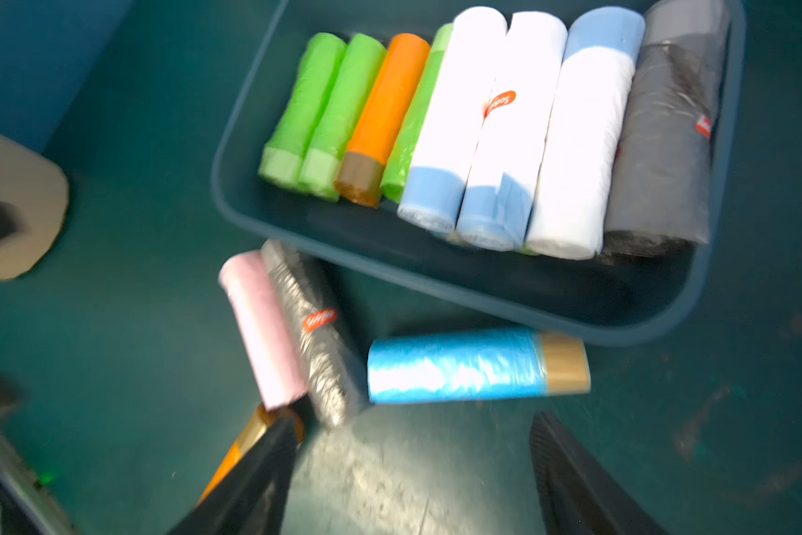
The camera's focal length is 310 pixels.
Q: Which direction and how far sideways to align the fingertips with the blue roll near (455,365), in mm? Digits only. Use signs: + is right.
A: 34
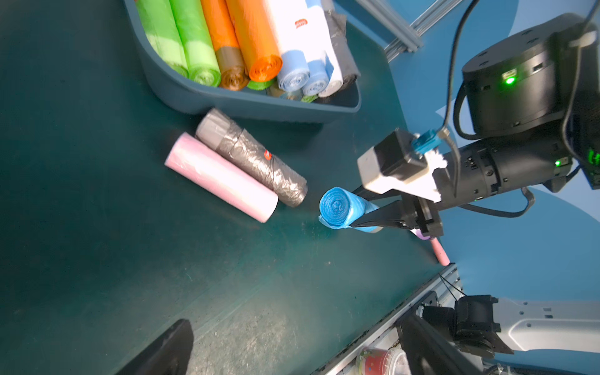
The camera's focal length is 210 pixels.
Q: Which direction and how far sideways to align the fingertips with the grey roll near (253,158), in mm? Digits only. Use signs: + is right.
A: -51
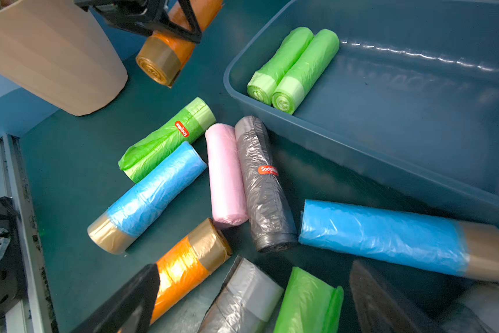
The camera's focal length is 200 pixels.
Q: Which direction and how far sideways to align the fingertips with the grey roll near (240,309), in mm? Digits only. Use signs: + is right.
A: -10
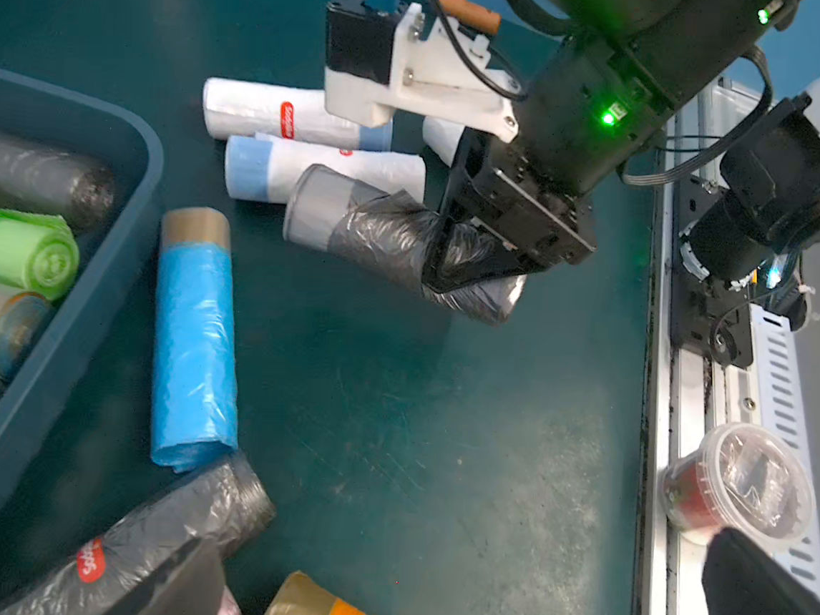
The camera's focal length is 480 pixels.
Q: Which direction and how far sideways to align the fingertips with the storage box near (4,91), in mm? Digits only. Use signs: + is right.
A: -272
